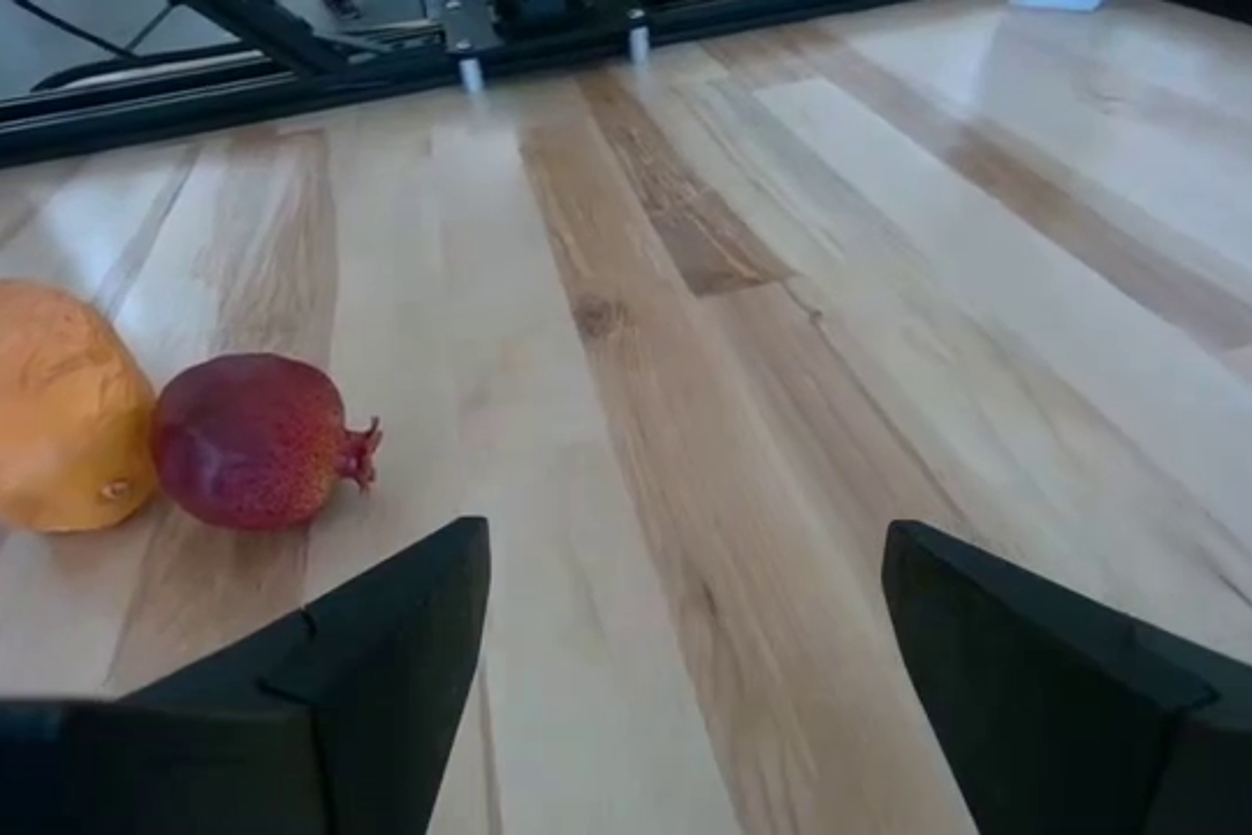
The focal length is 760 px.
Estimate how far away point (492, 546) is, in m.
0.194
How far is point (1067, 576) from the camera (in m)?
0.170
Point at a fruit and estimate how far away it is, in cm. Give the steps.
Position in the image: (258, 451)
Opposite edges: (266, 353), (266, 527)
Apparent span = 527 - 353 = 174 px
Physical span: about 4.5 cm
Depth = focal length * physical span / apparent span = 760 * 4.5 / 174 = 19.7 cm
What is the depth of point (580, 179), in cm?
34.8
